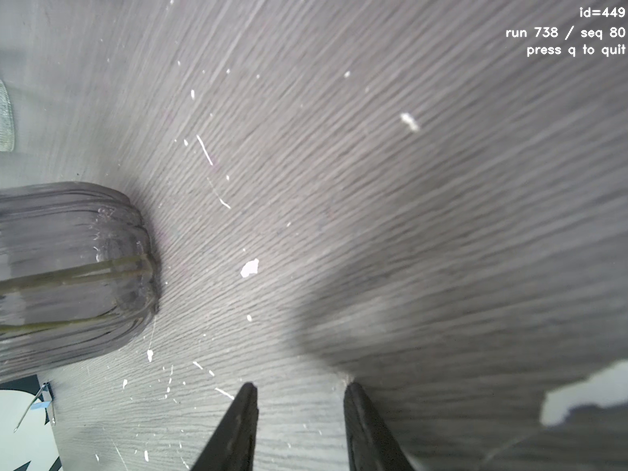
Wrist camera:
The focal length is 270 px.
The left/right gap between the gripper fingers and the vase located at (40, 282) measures 13.3 centimetres left.
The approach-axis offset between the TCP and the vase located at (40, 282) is 5.3 centimetres.
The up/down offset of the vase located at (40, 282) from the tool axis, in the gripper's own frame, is 0.9 centimetres up.
